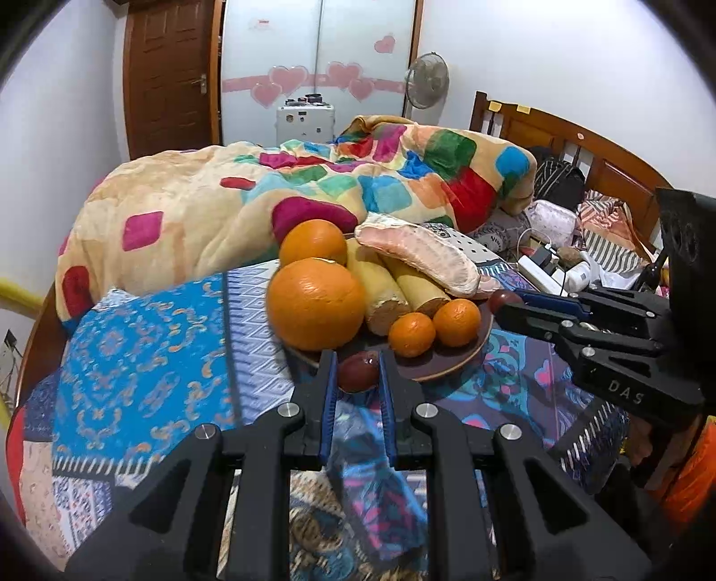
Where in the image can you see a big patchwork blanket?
(278, 196)

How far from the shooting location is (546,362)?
197 mm

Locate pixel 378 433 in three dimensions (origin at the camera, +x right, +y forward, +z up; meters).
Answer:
(0.012, 0.153, -0.090)

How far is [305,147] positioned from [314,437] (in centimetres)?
102.7

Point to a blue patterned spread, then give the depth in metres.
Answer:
(143, 339), 0.191 metres

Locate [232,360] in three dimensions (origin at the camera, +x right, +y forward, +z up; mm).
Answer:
(-97, 189, -55)

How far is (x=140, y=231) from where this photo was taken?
381 mm

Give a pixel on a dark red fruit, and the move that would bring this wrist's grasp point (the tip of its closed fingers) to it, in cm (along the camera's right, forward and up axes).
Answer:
(358,376), offset (0.0, -0.7, -0.7)

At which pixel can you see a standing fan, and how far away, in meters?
[427, 80], 1.344 meters

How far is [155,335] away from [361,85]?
216.9cm

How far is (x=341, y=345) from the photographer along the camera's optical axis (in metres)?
0.180

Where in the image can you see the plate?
[452,367]

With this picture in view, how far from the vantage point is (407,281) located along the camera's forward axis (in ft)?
0.717

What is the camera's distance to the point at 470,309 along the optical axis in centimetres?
18.2

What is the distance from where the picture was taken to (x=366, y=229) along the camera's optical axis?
23.4 centimetres

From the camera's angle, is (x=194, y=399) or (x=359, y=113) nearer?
(x=194, y=399)

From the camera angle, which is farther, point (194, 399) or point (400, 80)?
point (400, 80)

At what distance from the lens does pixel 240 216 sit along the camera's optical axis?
42.1 centimetres

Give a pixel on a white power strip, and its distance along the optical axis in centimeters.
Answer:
[539, 272], 58.7 centimeters

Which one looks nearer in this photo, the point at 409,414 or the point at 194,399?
the point at 409,414

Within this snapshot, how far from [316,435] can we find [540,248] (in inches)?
30.58

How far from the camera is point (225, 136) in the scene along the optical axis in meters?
1.559

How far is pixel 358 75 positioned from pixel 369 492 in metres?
2.268
